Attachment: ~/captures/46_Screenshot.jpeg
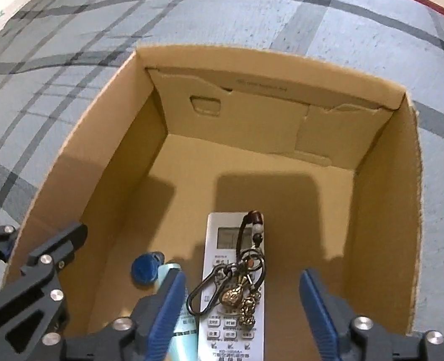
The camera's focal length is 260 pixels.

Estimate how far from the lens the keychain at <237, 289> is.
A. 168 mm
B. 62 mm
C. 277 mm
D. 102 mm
A.
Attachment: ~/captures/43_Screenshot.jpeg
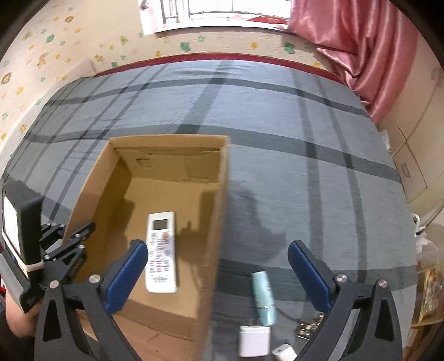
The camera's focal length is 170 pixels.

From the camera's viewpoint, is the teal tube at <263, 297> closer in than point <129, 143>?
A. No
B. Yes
B.
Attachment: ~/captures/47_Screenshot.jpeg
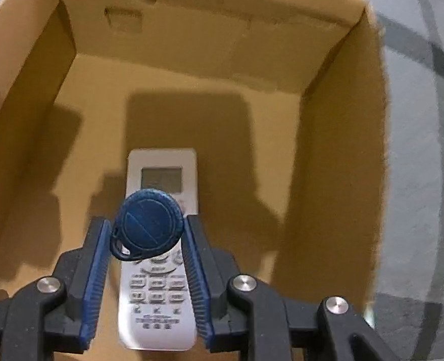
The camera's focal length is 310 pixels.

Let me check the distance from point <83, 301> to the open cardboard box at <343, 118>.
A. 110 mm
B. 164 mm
B.
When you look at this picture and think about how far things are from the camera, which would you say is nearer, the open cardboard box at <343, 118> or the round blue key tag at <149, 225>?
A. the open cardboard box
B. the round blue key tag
B.
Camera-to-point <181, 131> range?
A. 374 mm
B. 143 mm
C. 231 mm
C.
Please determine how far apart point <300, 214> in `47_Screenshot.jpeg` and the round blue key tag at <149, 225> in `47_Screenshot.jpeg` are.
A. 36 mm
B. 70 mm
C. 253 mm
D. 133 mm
D.
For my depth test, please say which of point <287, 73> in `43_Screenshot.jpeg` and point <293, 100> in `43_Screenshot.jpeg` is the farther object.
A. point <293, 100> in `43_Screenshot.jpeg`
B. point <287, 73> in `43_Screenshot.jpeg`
B.
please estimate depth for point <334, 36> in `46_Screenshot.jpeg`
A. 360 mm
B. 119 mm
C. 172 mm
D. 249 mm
A.
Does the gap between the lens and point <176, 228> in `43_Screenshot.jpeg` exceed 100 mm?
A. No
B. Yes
B.
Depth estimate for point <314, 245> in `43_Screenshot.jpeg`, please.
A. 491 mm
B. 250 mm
B.
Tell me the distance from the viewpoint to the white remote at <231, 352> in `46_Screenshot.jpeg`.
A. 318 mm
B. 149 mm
B.
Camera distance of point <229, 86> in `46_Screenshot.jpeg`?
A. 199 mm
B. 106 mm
A.
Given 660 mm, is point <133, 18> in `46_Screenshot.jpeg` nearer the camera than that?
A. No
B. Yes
B.
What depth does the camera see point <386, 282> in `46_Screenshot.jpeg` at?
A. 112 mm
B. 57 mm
A.
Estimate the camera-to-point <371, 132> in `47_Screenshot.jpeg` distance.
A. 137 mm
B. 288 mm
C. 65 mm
A.
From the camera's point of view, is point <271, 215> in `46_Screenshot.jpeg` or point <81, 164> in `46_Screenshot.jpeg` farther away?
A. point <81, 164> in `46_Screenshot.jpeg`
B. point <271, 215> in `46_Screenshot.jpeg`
B.
